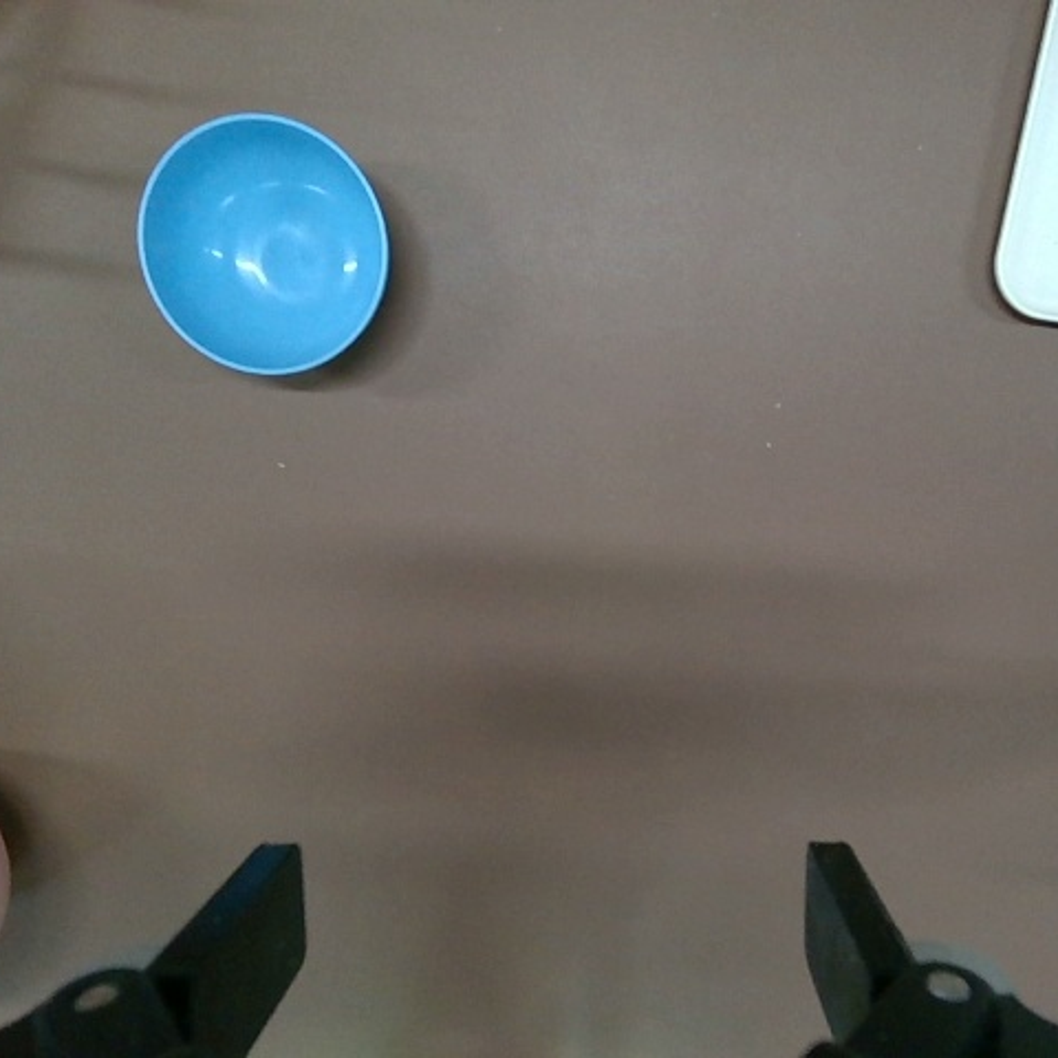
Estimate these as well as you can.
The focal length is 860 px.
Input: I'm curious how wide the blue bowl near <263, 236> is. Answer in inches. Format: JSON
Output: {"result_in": 5.2}
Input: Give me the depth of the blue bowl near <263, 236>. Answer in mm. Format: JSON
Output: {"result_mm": 492}
